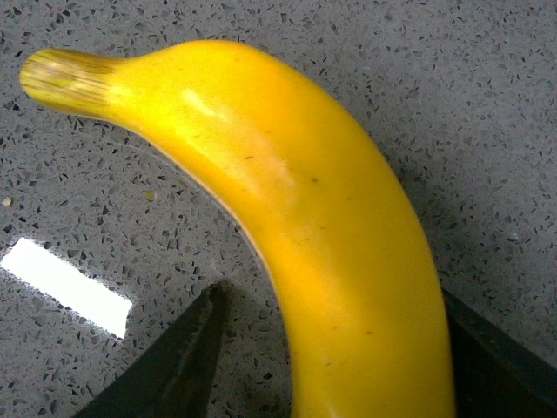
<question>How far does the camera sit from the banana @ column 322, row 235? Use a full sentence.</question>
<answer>Along the camera's viewing axis, the banana @ column 322, row 235 is 2.7 inches out.</answer>
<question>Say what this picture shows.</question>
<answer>It shows a close-up of a yellow banana on a grey, speckled surface.</answer>
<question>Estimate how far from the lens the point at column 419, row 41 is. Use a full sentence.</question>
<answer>From where the picture was taken, the point at column 419, row 41 is about 4.7 inches away.</answer>
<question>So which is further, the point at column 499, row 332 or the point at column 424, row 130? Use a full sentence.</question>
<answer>Of the point at column 499, row 332 and the point at column 424, row 130, the one with the larger depth is the point at column 424, row 130.</answer>
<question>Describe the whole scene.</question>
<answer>A curved yellow banana with a few small brownish marks lies on a grey speckled surface. A bright white patch of reflected light shows at the left, and dark, blurry shapes appear along the bottom edge, probably the gripper's fingers and their shadows.</answer>
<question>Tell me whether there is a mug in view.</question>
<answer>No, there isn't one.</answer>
